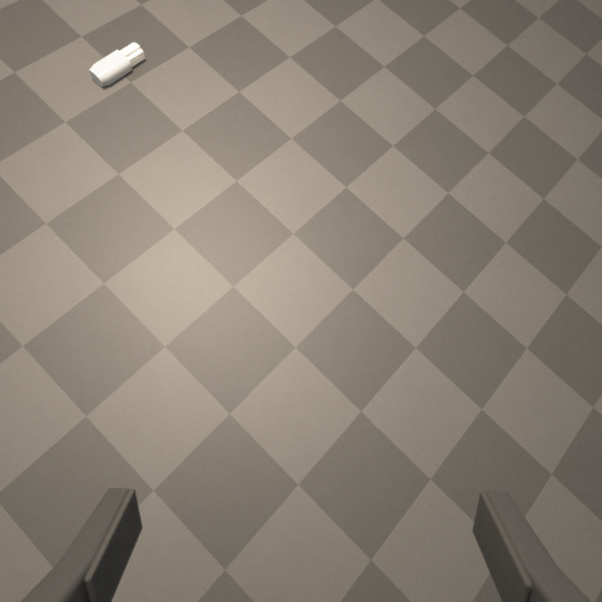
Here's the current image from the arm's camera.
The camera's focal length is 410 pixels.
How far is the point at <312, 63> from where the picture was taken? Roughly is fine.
356 millimetres

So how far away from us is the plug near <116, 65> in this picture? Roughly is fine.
314 millimetres

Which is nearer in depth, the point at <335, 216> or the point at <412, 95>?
The point at <335, 216>

